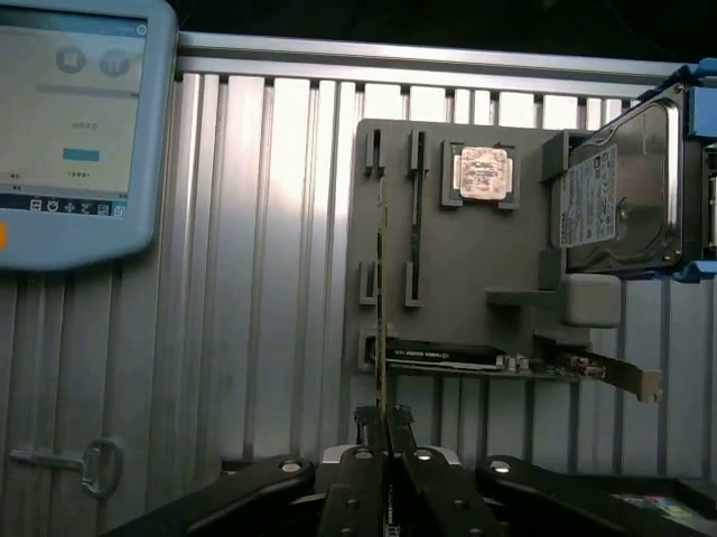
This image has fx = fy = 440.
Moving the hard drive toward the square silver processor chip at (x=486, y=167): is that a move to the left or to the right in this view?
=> Left.
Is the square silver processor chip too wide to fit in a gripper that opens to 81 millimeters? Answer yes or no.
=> No.
